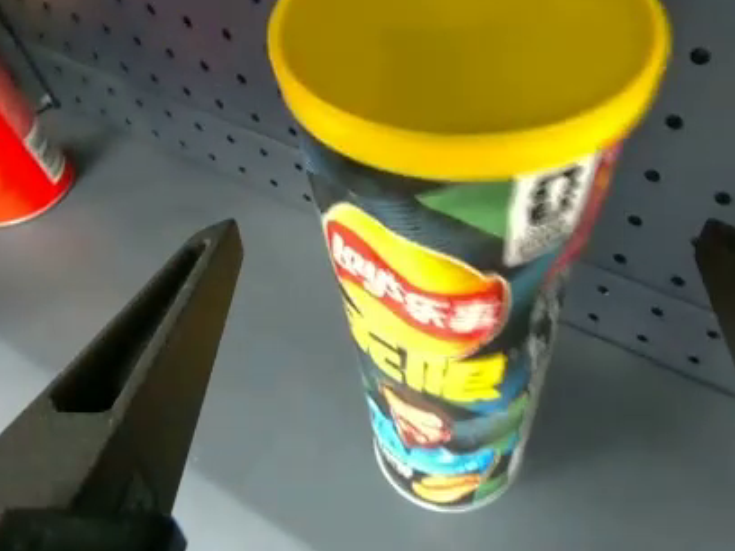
additional distance the point at [154, 29] beyond the point at [181, 299] ... 21.9 cm.
the point at [296, 42] camera range ... 9.6 cm.
the point at [323, 488] observed depth ... 25.7 cm.
shallower of the point at [310, 494] and the point at [362, 150] ... The point at [362, 150].
distance camera to the point at [537, 193] ... 9.4 cm.
line length the point at [296, 42] to the point at [323, 488] ... 20.5 cm.
Euclidean distance the point at [154, 29] to the point at [362, 150] ... 27.8 cm.
est. distance the point at [181, 299] to the point at [310, 494] ... 17.7 cm.
